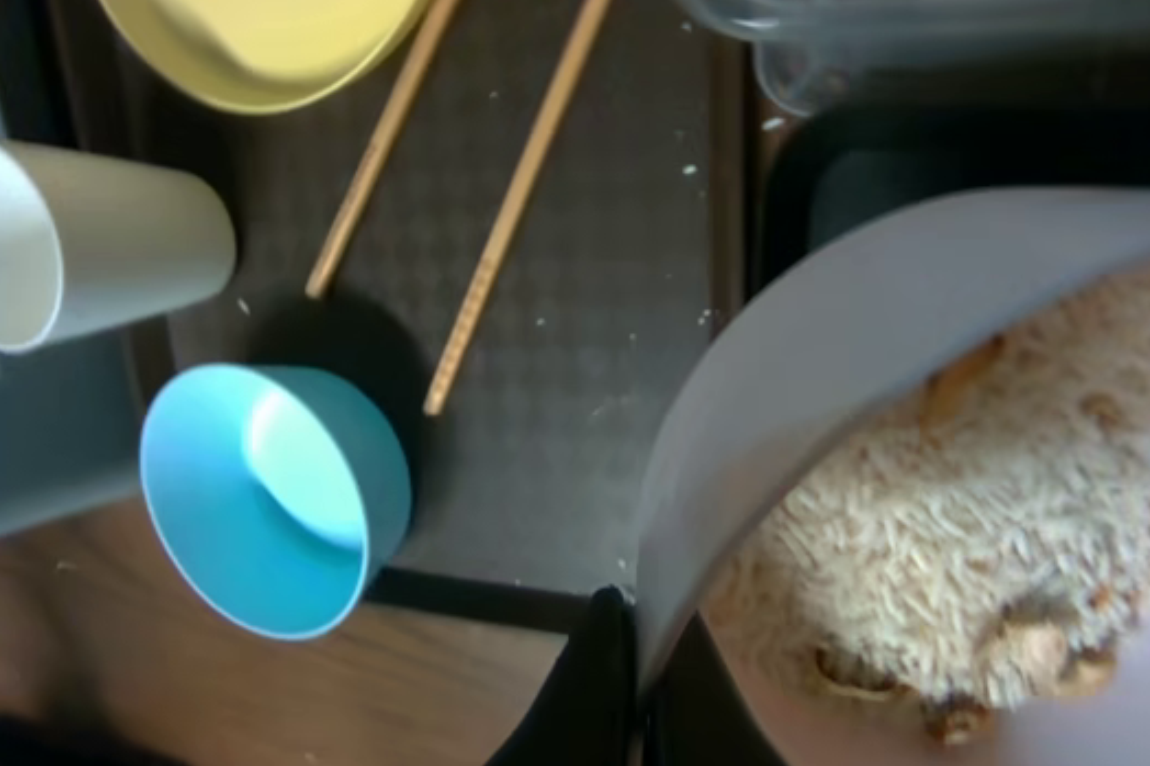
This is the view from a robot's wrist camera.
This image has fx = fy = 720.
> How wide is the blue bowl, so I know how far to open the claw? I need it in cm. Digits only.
11.8
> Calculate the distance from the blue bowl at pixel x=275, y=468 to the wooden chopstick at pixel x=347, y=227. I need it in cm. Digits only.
12.7
